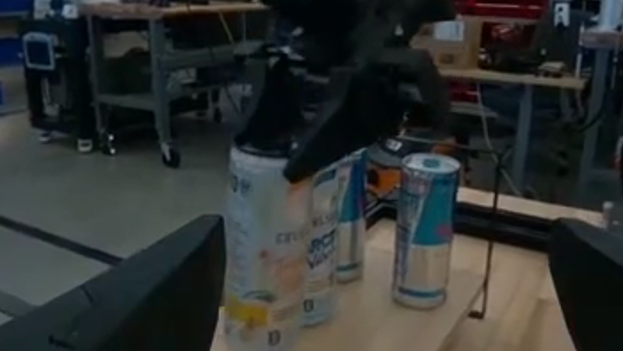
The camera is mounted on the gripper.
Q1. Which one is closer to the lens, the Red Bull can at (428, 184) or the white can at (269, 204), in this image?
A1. the white can

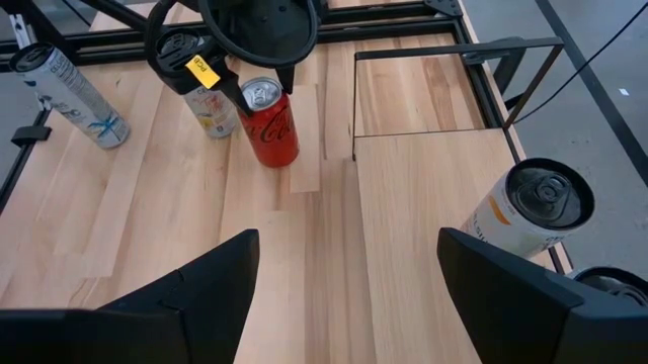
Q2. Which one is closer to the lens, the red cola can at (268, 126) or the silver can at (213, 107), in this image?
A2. the red cola can

